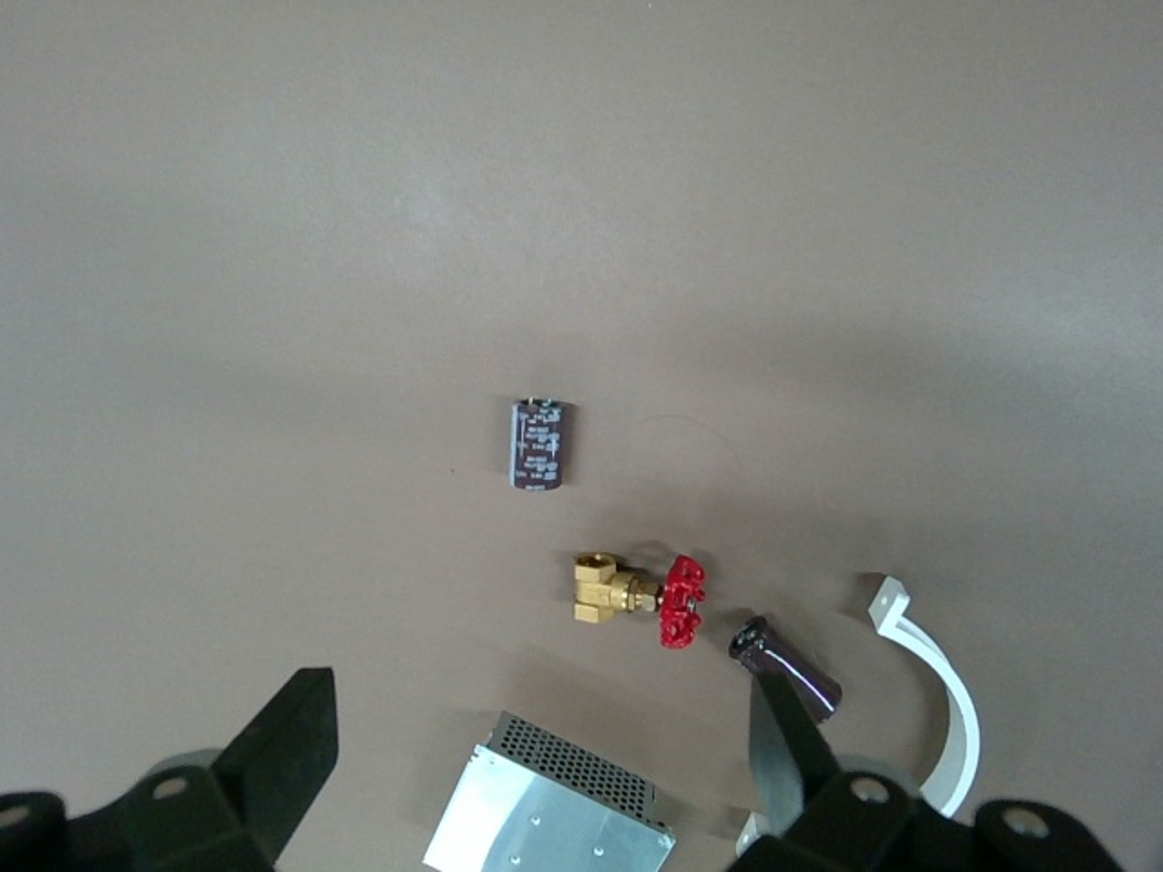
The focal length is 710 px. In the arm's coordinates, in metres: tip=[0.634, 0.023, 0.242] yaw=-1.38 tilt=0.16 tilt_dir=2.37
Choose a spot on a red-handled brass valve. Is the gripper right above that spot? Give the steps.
Red-handled brass valve: pixel (635, 596)
Spot straight below the gripper: (626, 475)
Gap right in the picture: about 0.007 m
Gap up in the picture: about -0.063 m
Picture right, in the arm's axes = (cos(yaw), sin(yaw)) = (cos(-1.38), sin(-1.38)) = (0.190, -0.982)
Picture up, in the arm's axes = (-sin(yaw), cos(yaw)) = (0.982, 0.190)
Move = gap right * picture right + gap up * picture up = 0.007 * (0.190, -0.982) + (-0.063) * (0.982, 0.190) = (-0.061, -0.019) m
Goal = tip + move = (0.634, 0.023) + (-0.061, -0.019) = (0.573, 0.004) m
Distance to move = sqrt((-0.061)^2 + (-0.019)^2) = 0.064 m
Lined up (within 0.02 m)? 0.064 >= 0.02, so no
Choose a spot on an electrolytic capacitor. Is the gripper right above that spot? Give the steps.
Electrolytic capacitor: pixel (538, 445)
Spot straight below the gripper: (626, 475)
Gap right in the picture: about -0.045 m
Gap up in the picture: about 0.022 m
Picture right, in the arm's axes = (cos(yaw), sin(yaw)) = (cos(-1.38), sin(-1.38)) = (0.190, -0.982)
Picture up, in the arm's axes = (-sin(yaw), cos(yaw)) = (0.982, 0.190)
Move = gap right * picture right + gap up * picture up = -0.045 * (0.190, -0.982) + 0.022 * (0.982, 0.190) = (0.013, 0.048) m
Goal = tip + move = (0.634, 0.023) + (0.013, 0.048) = (0.647, 0.071) m
Distance to move = sqrt(0.013^2 + 0.048^2) = 0.050 m
Lined up (within 0.02 m)? 0.050 >= 0.02, so no
